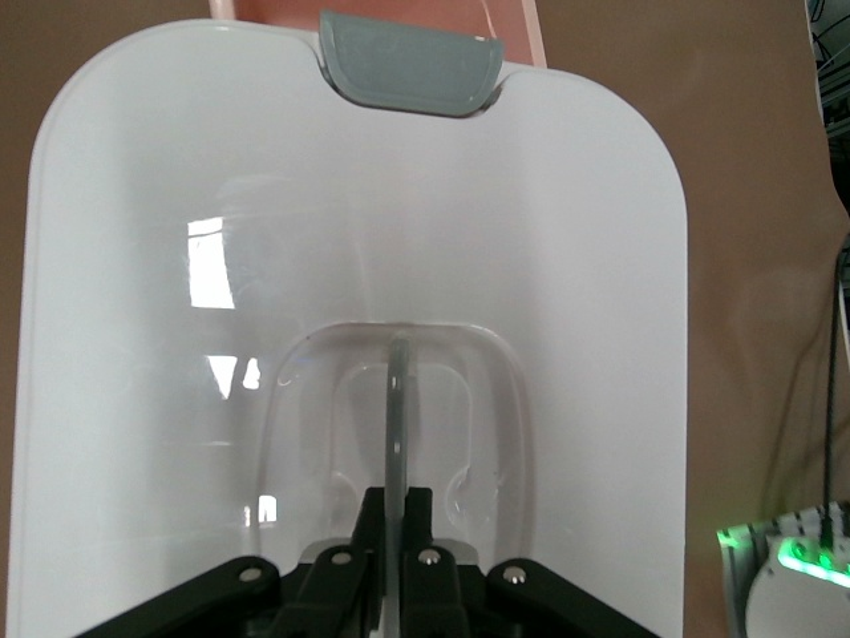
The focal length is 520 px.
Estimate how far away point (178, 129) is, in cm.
15.6
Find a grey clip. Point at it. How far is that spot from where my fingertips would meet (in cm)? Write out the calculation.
Where the fingertips would meet: pixel (396, 519), depth ≈ 16.4 cm
Grey clip: pixel (385, 65), depth ≈ 16.7 cm
Forward = object depth - fingertip depth = 16.7 - 16.4 = 0.3 cm
Right of the fingertips ≈ -0.4 cm
Down from the fingertips ≈ -14.7 cm
Straight-line distance = √(forward² + right² + down²) = √(0.3² + (-0.4)² + (-14.7)²) = 14.7 cm
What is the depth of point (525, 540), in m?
0.194
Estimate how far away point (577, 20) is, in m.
0.583
